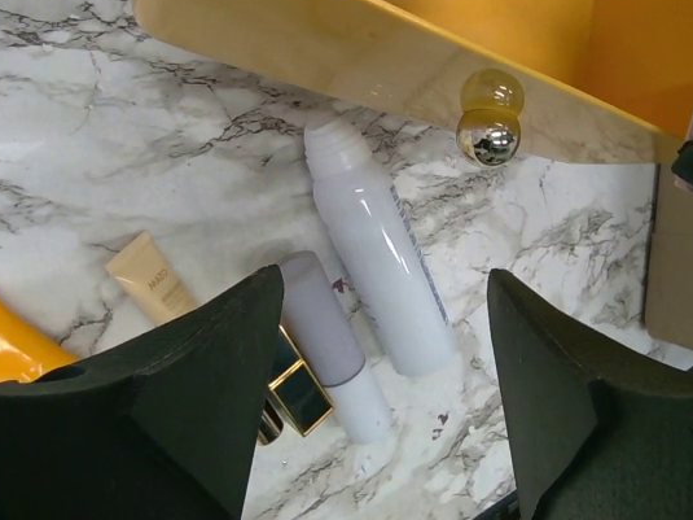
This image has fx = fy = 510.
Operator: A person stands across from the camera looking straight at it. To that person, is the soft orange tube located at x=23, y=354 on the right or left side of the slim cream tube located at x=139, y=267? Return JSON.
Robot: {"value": "right"}
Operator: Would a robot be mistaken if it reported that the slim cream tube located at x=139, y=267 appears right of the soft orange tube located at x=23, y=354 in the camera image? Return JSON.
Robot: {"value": "no"}
